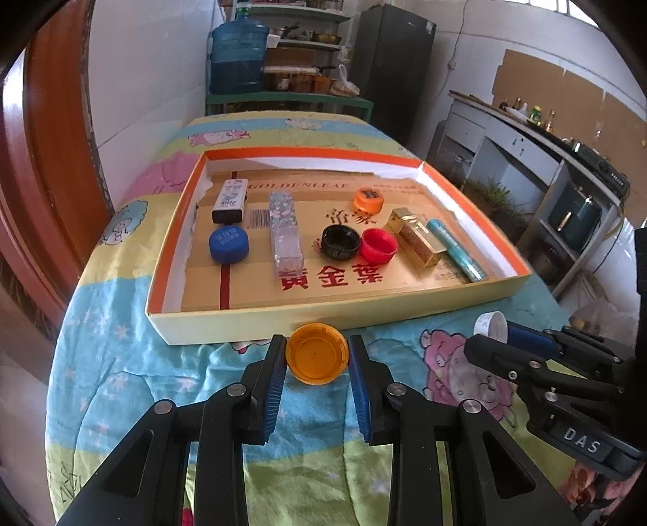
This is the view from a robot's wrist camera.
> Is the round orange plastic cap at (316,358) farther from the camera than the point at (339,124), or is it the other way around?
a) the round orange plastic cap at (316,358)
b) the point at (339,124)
b
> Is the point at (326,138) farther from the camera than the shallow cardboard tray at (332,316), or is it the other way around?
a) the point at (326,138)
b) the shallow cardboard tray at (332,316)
a
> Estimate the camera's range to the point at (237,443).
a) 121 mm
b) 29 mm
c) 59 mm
c
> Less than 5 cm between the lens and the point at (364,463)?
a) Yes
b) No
b
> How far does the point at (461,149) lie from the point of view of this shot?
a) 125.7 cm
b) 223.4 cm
a
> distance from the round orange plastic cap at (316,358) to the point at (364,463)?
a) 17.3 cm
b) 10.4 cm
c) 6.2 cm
c
